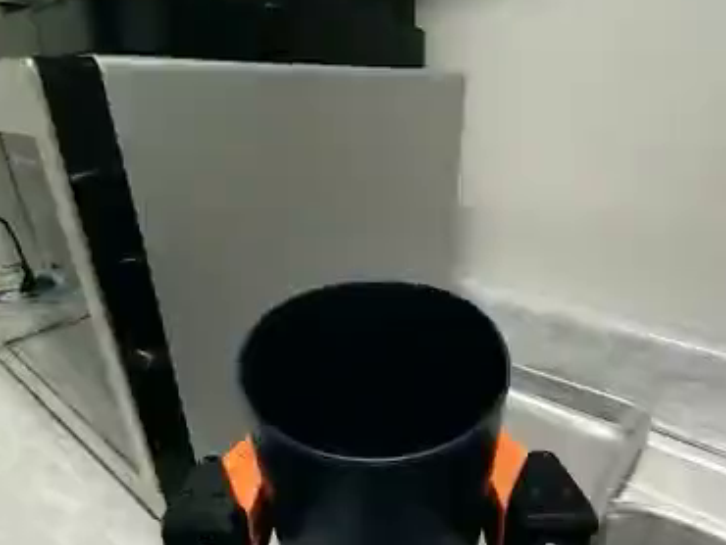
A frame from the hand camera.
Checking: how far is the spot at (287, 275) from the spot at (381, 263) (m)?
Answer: 0.114 m
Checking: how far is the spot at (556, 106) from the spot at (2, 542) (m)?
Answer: 0.625 m
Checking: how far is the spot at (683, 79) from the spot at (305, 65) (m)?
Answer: 0.324 m
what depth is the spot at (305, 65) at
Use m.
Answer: 0.334 m
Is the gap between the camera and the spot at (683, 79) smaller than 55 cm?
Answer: yes
